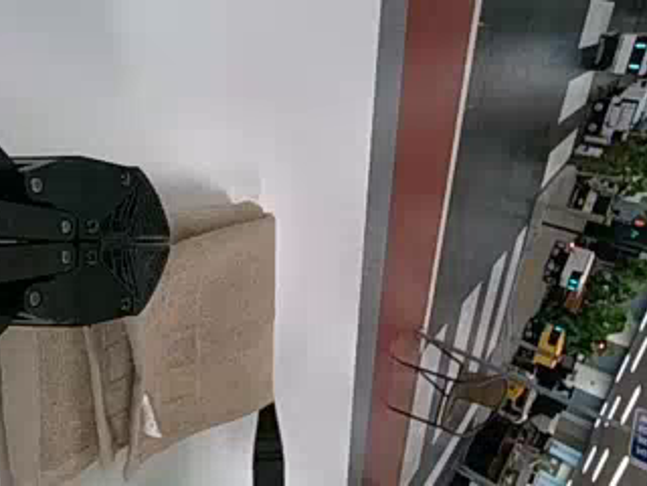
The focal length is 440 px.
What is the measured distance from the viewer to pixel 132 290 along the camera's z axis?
6.54 inches

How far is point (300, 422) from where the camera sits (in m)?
0.593

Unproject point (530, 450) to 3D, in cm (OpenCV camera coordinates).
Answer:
(386.8, 387.5, 820.1)

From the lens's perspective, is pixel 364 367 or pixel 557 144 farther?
pixel 557 144

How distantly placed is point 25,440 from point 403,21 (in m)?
2.252

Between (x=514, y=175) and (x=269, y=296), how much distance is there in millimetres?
4803

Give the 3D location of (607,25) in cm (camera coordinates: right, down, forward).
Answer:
(419.7, -321.8, 647.2)

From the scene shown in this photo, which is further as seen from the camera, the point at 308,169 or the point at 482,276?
the point at 482,276

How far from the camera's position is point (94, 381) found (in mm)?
273

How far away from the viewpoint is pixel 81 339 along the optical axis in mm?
263

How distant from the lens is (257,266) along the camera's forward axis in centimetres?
34.0

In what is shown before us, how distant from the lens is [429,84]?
8.213ft

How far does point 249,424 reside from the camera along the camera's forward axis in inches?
19.73

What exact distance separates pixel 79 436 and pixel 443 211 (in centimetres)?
319.9

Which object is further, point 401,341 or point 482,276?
point 482,276

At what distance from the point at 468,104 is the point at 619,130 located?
20.564ft

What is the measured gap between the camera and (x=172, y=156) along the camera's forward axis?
310mm

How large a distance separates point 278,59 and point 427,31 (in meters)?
2.252

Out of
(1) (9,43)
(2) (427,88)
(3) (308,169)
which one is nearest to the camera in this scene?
(1) (9,43)

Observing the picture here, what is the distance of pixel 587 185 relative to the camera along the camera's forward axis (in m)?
7.814

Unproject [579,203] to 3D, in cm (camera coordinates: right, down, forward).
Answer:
(454.8, -70.3, 782.5)

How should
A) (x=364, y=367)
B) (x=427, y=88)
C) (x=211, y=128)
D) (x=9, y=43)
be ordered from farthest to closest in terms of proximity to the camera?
(x=364, y=367) > (x=427, y=88) > (x=211, y=128) > (x=9, y=43)

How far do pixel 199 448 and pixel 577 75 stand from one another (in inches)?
270.27
